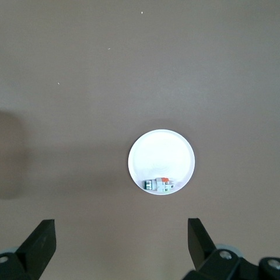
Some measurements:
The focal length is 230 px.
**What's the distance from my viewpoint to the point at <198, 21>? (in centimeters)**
Approximately 60.5 centimetres.

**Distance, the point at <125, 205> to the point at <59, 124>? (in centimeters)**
Looks like 30.2 centimetres.

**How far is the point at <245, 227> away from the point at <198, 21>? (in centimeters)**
About 60.1 centimetres apart.

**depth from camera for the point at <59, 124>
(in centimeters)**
About 63.0 centimetres from the camera.

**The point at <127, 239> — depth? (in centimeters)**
It's roughly 66.8 centimetres from the lens.

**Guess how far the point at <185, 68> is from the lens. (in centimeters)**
61.8 centimetres, roughly.

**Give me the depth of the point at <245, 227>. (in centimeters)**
Its depth is about 66.8 centimetres.

